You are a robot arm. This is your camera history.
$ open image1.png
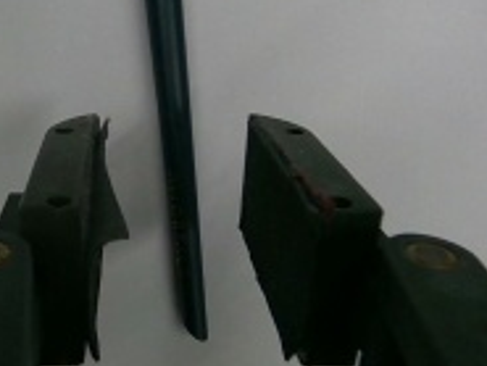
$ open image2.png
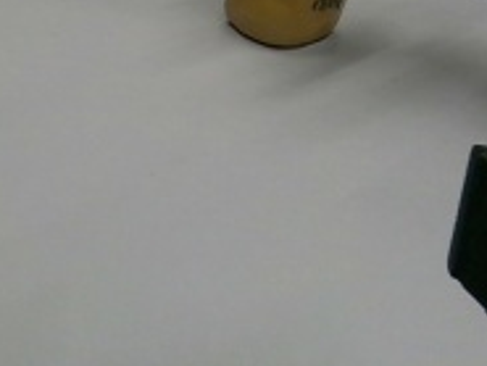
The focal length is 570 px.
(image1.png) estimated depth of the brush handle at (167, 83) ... 11.8 centimeters
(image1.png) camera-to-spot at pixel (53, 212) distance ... 6.9 centimeters
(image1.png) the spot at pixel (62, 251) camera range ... 6.9 centimeters
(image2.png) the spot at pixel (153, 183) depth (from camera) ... 26.5 centimeters
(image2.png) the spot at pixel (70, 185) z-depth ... 25.0 centimeters
